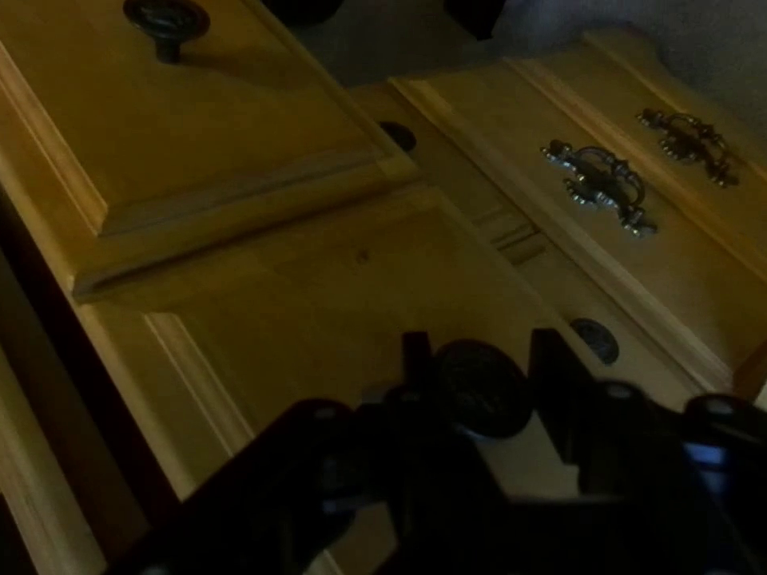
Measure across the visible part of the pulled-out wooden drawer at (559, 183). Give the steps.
Actual size ≈ 32.0 cm
Edge pixels: (433, 75), (763, 358)
Size in pixels = √((763 - 433)² + (358 - 75)²) = 435 px
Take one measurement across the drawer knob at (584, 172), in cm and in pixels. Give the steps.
Actual size ≈ 8.3 cm
Edge pixels: (542, 148), (640, 204)
Size in pixels = √((640 - 542)² + (204 - 148)²) = 113 px
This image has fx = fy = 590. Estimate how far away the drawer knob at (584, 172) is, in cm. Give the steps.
Distance from the camera = focal length · actual size / size in pixels = 590 · 8.3 / 113 = 43.3 cm
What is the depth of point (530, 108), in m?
0.494
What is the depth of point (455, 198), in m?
0.389
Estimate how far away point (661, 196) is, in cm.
45.7
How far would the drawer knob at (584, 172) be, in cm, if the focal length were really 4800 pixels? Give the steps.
Distance from the camera = focal length · actual size / size in pixels = 4800 · 8.3 / 113 = 352.6 cm
